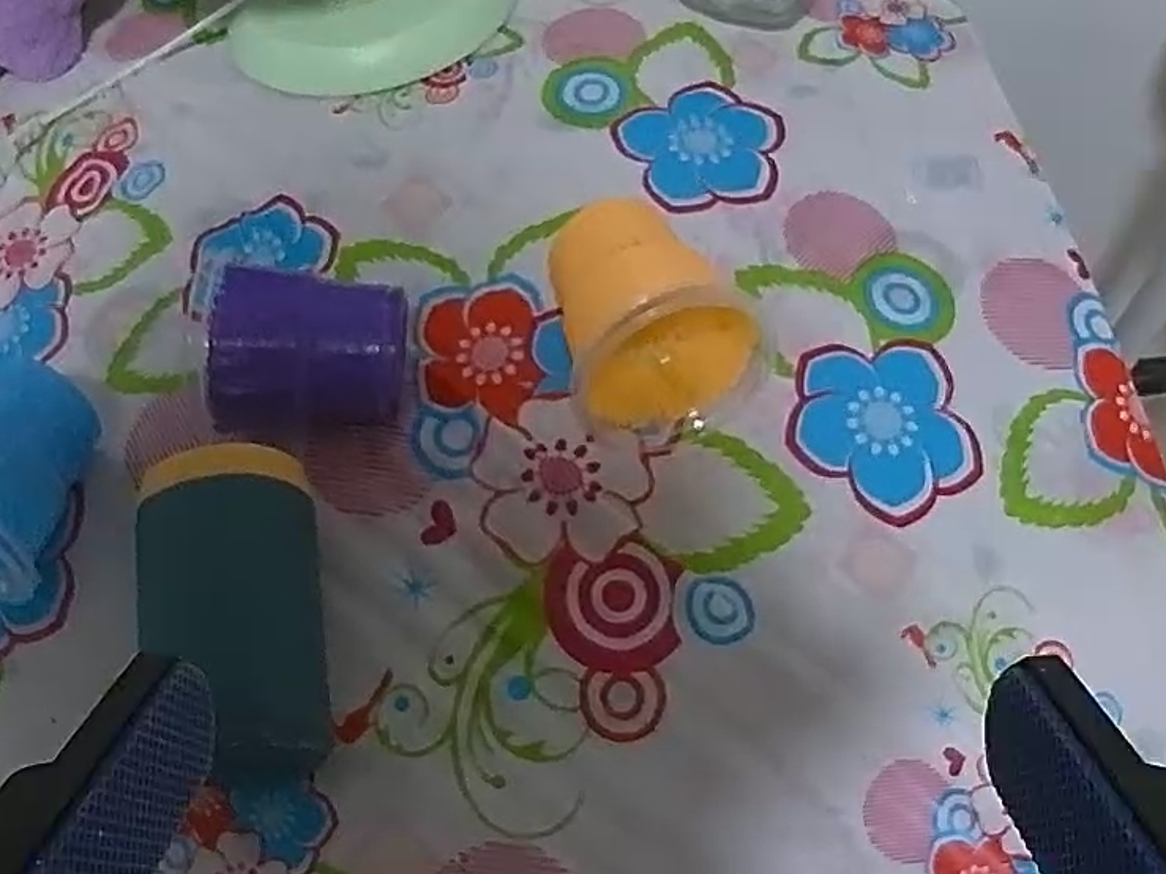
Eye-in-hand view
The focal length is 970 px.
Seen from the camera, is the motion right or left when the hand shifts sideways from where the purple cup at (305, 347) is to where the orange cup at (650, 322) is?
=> right
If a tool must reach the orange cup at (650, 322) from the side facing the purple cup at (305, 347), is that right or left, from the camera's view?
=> left
